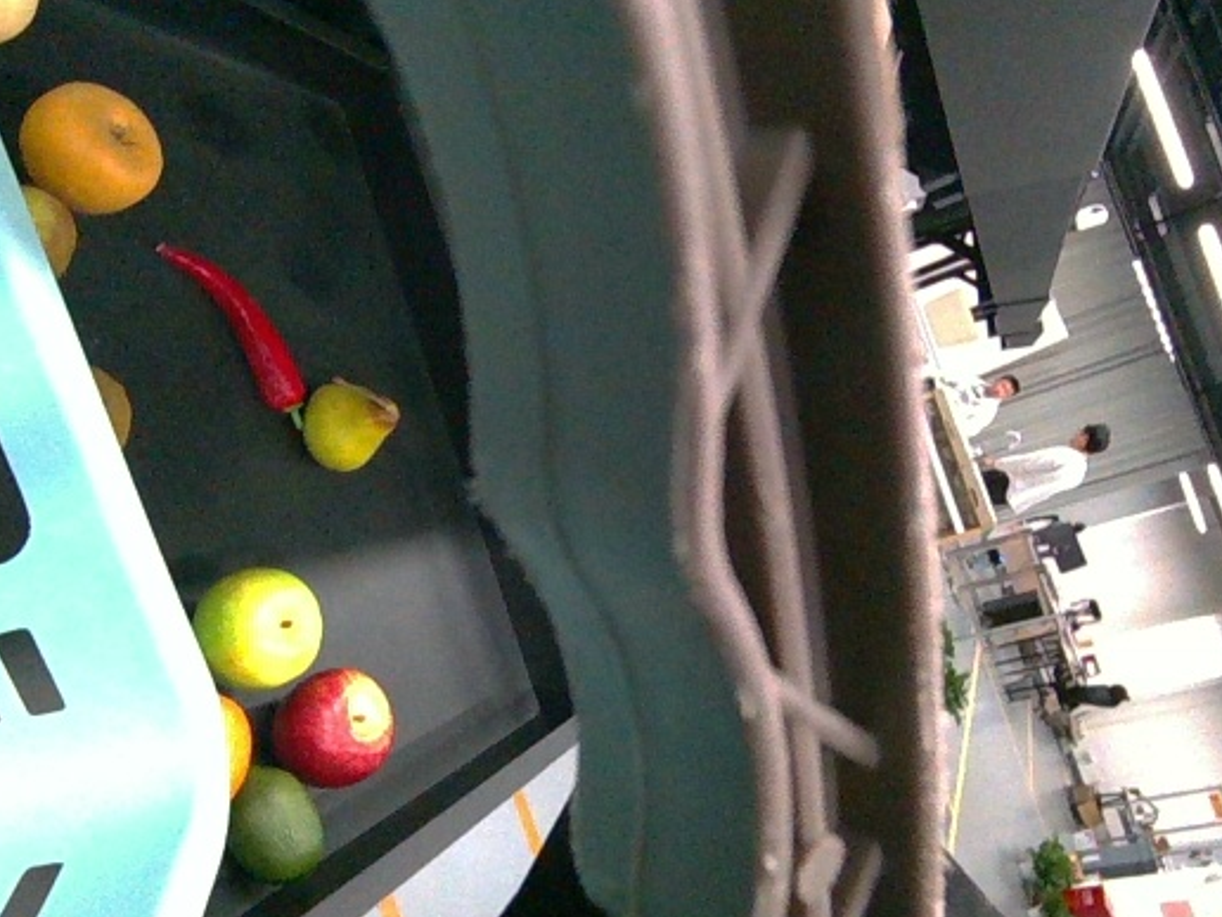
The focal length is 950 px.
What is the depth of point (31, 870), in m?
0.218
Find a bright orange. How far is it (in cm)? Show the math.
Pixel: (88, 145)
Opposite edges: (58, 197), (126, 97)
Size in the image = √((126 - 58)² + (197 - 97)²) = 121 px
Physical size ≈ 7.8 cm
Distance = focal length × physical size / size in the image = 950 × 7.8 / 121 = 61.2 cm
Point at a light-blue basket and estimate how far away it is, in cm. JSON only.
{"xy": [105, 787], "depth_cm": 22.4}
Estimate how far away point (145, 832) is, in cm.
21.7
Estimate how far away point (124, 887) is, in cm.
20.9
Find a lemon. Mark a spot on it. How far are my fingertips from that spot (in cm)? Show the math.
Where the fingertips would meet: at (703, 686), depth ≈ 10.2 cm
Lemon: at (346, 420), depth ≈ 73.4 cm
Forward = object depth - fingertip depth = 73.4 - 10.2 = 63.2 cm
Right of the fingertips ≈ -22.2 cm
Down from the fingertips ≈ -7.3 cm
Total distance = √(forward² + right² + down²) = √(63.2² + (-22.2)² + (-7.3)²) = 67.4 cm
